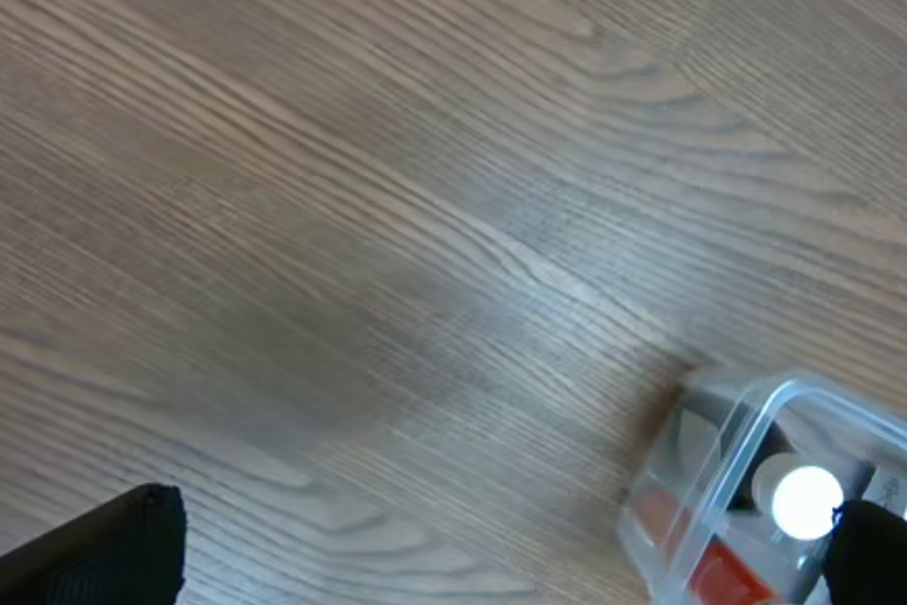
**How far does the camera sit from the container @ <723, 566>?**
Depth: 281 mm.

**how far to strafe and how far to raise or lower to aim at the container @ <723, 566>**
Slide 93 mm to the right and 158 mm down.

